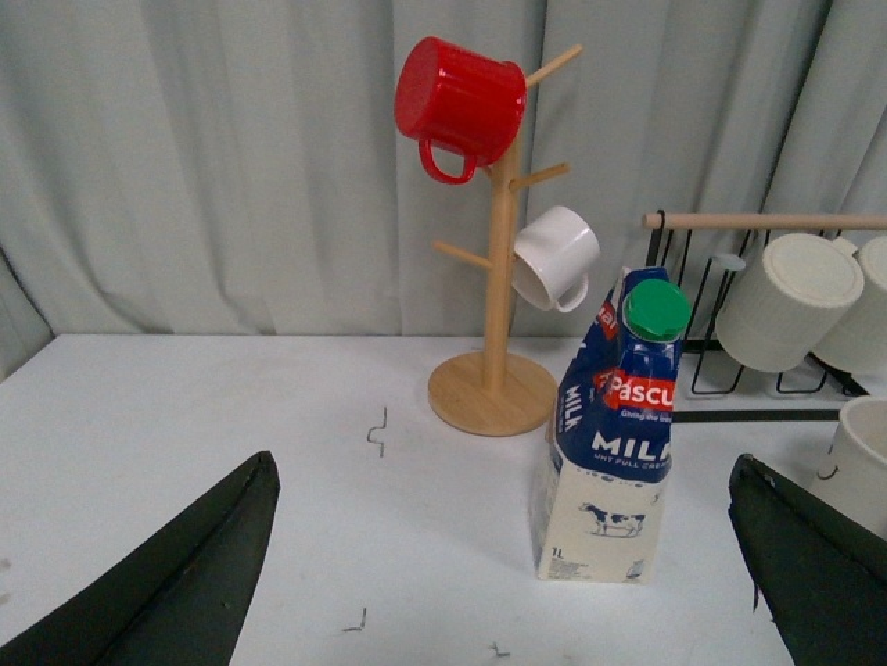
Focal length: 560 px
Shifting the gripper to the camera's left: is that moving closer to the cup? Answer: No.
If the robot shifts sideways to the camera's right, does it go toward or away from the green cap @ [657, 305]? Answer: Toward.
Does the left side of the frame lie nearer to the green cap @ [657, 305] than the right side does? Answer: No.
